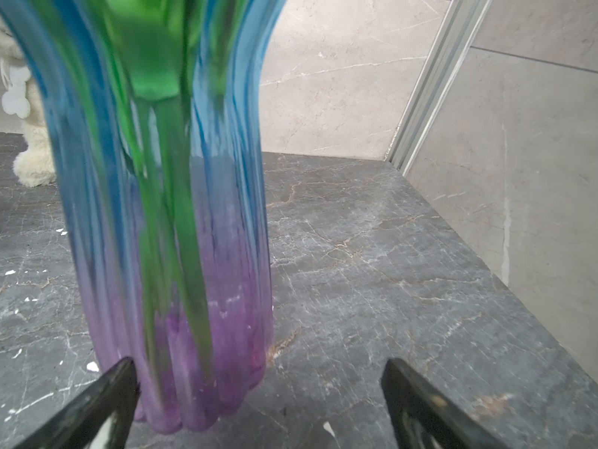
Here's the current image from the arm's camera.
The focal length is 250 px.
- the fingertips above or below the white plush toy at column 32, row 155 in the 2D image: below
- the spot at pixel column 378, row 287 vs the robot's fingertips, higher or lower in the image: higher
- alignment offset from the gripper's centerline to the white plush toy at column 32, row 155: left: 27.0 cm, then up: 2.6 cm
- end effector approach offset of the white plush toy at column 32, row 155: 22.7 cm
